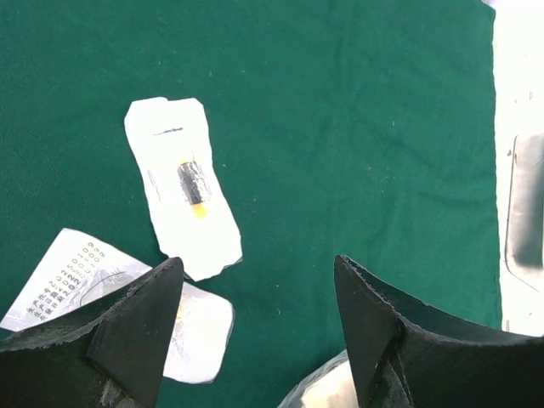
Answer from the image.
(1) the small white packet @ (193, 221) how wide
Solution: I'd estimate 4.5 centimeters.
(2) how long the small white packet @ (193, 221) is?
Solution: close to 11.5 centimeters
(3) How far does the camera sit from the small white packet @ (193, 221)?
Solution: Roughly 20.8 centimeters from the viewpoint.
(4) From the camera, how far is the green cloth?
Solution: Depth: 30.0 centimeters.
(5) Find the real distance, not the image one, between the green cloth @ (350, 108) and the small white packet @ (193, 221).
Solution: Best guess: 18.0 centimeters.
